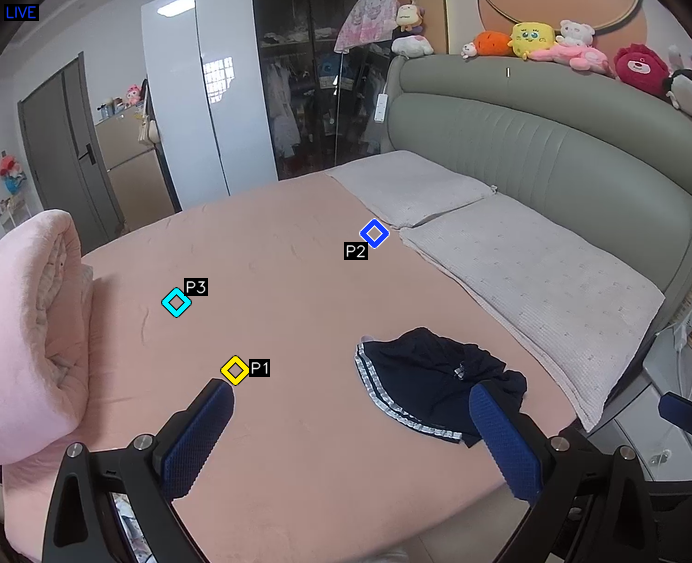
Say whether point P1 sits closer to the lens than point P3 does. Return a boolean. True
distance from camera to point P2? 81.9 centimetres
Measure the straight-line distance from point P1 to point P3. 31.9 centimetres
